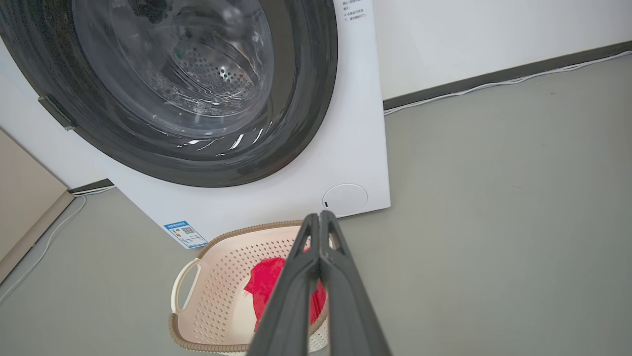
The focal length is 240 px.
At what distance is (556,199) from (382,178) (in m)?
0.41

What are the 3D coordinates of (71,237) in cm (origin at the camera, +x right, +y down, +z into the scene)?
(-109.8, 17.9, 106.4)

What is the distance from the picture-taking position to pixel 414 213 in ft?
2.08

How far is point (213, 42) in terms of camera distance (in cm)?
41.5

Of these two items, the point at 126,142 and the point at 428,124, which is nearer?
the point at 126,142

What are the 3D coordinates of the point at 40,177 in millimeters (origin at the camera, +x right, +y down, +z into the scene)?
(-1276, -93, 1080)

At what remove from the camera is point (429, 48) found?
879 mm

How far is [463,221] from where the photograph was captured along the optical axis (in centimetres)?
57.3

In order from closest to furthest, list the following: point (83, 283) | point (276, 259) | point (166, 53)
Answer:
point (166, 53)
point (276, 259)
point (83, 283)

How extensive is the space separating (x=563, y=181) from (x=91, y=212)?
182.6cm

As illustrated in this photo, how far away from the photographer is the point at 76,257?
3.079ft

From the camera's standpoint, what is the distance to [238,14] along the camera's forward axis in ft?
1.25

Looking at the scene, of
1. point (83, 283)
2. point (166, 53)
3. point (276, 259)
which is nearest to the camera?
point (166, 53)

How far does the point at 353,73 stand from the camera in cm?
40.2

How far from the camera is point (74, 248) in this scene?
0.99 metres

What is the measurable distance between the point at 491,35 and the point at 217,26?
968mm

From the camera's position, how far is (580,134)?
66.3 cm

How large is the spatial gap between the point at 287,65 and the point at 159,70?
246 millimetres

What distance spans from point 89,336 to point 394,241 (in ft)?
2.80

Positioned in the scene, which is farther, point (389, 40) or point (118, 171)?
point (389, 40)

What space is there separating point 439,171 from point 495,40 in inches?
23.50

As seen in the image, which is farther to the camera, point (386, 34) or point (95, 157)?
point (386, 34)

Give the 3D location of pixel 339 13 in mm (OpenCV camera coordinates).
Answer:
(35, -266, 349)
